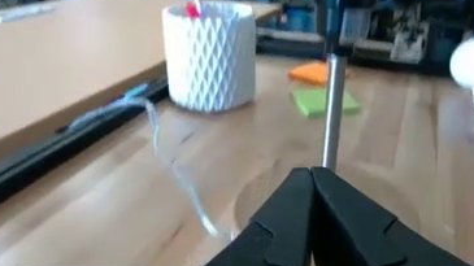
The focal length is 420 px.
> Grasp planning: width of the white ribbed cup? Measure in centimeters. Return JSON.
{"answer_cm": 11.3}
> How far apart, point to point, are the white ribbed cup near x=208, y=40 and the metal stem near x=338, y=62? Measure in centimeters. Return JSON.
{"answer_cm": 27.8}
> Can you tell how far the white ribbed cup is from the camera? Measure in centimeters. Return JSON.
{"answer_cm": 50.6}
